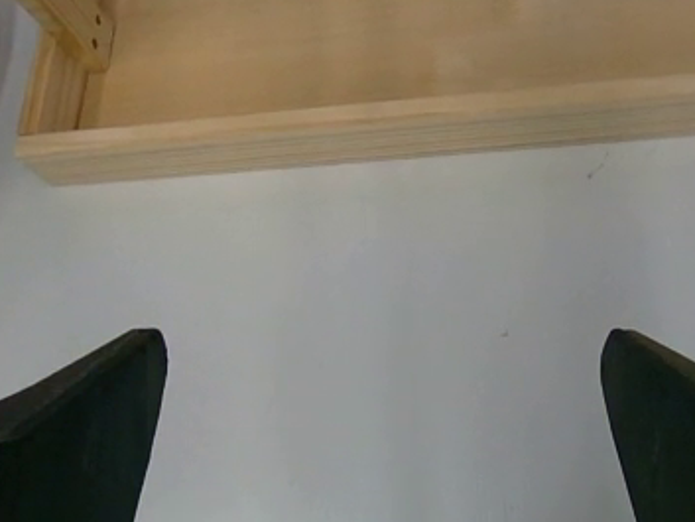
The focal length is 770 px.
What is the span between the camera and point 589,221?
49.1 centimetres

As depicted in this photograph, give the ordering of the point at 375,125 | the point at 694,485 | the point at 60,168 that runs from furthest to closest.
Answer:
the point at 60,168
the point at 375,125
the point at 694,485

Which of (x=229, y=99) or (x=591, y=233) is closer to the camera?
(x=591, y=233)

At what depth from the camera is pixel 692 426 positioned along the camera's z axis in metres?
0.105

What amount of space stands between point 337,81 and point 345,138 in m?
0.071

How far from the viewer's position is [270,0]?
1.996ft

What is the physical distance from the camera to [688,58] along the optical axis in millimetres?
511

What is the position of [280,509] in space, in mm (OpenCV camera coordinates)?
(-40, 150, 471)

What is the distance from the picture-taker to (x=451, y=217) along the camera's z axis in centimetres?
51.4

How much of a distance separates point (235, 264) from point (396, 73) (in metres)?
0.180

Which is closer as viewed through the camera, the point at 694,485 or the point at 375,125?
the point at 694,485

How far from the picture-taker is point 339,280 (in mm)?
516

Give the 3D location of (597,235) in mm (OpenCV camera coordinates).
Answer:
(160, -16, 486)

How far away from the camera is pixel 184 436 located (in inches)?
19.72

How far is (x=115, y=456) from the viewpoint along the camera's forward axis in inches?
4.95

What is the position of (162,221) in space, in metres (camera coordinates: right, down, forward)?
(-0.133, -0.029, 0.563)

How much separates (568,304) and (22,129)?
396mm

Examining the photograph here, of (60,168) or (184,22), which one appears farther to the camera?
(184,22)

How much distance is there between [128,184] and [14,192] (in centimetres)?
9.5

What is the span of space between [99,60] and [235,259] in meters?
0.207

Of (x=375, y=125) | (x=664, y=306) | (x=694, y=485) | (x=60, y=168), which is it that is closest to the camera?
(x=694, y=485)

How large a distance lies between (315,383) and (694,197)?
26.9cm

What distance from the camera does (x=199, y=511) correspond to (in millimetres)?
481
